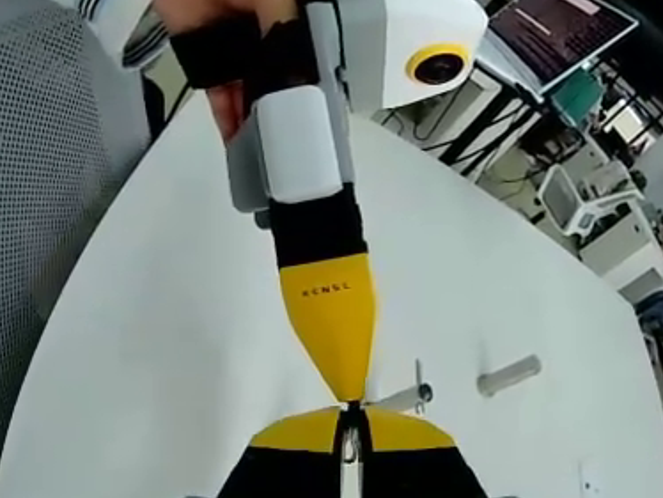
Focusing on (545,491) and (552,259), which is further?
(552,259)

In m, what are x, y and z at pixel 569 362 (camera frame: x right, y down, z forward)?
(0.357, 0.171, 0.463)

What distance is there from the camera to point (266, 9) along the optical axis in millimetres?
116

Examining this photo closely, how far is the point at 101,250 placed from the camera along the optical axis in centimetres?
22.7

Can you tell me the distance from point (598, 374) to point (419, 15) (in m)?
0.645

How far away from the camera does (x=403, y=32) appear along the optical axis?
12.0cm

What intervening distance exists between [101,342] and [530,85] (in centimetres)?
66.4

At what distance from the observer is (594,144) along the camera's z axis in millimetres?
3190

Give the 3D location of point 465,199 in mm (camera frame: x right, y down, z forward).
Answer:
(205, -76, 546)

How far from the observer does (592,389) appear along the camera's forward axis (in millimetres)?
464

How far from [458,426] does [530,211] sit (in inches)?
99.79

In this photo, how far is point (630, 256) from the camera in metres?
2.486

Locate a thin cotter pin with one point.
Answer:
(348,435)

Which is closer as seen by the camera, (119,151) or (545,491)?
(119,151)

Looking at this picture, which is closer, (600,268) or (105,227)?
(105,227)

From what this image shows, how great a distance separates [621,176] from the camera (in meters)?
2.511

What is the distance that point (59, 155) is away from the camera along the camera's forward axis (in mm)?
203

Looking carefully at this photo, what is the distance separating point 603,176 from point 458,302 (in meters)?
3.306
